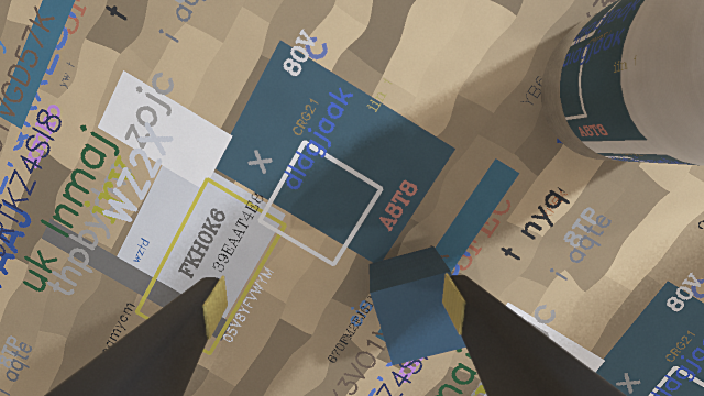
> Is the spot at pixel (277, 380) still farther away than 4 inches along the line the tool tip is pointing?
no
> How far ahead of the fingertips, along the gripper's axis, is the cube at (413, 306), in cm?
about 0.8 centimetres
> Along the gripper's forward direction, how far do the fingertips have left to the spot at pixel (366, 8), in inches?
about 2.4 inches
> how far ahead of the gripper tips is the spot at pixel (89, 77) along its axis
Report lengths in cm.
about 6.8 centimetres
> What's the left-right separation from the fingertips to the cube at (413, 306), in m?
right by 0.031 metres
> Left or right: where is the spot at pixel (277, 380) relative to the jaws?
left
